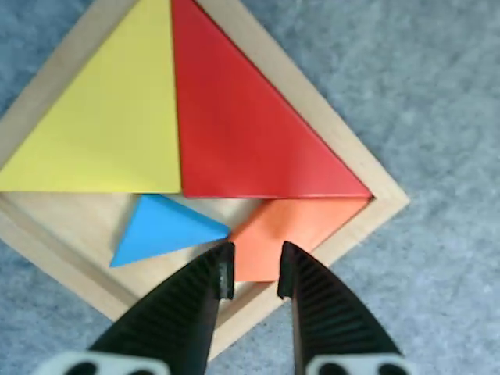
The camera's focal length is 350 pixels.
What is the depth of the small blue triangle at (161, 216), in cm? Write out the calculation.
True size ≈ 2.3 cm
Edges: (156, 195), (170, 251)
Size in pixels = √((170 − 156)² + (251 − 195)²) = 58 px
Distance = focal length × true size ÷ size in pixels = 350 × 2.3 ÷ 58 = 13.9 cm
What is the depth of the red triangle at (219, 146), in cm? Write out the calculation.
True size ≈ 4.5 cm
Edges: (182, 181), (278, 92)
Size in pixels = √((278 − 182)² + (181 − 92)²) = 131 px
Distance = focal length × true size ÷ size in pixels = 350 × 4.5 ÷ 131 = 12.0 cm
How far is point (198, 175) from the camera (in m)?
0.123
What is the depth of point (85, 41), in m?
0.112
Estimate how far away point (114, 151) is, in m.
0.121
